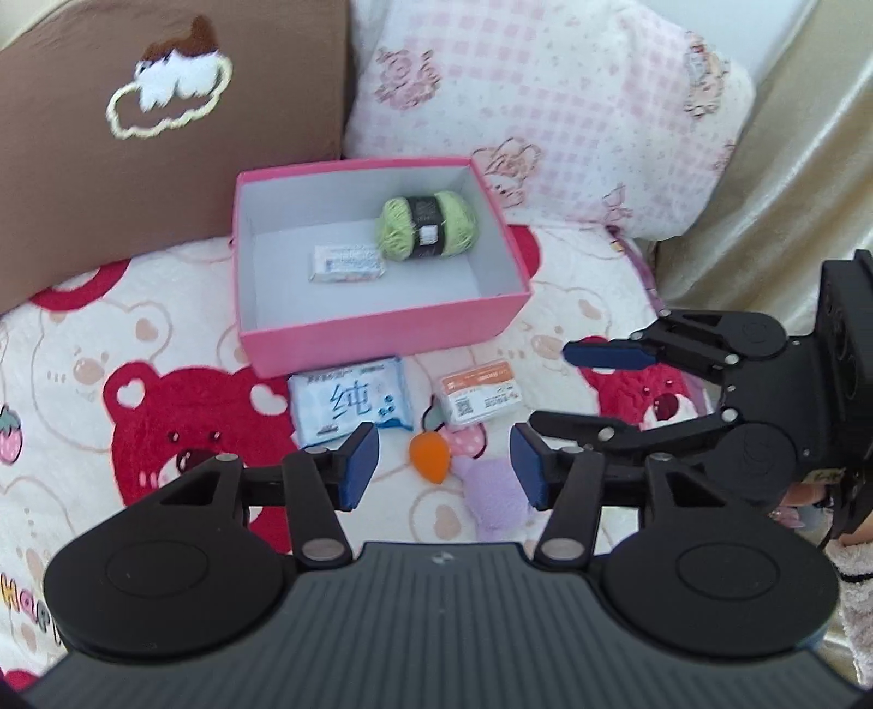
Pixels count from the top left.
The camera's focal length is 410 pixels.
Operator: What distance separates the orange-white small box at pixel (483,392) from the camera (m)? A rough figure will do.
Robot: It's about 0.44 metres away.
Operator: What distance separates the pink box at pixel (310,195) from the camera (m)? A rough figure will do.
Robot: It's about 0.47 metres away.
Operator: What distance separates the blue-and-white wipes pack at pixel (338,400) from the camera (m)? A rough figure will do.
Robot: It's about 0.42 metres away.
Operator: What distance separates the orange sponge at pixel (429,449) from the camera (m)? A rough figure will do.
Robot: It's about 0.40 metres away.
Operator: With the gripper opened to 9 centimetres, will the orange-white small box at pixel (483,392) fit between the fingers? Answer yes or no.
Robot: Yes
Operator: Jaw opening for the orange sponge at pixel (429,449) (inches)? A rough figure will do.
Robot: Around 2 inches, I'd say.
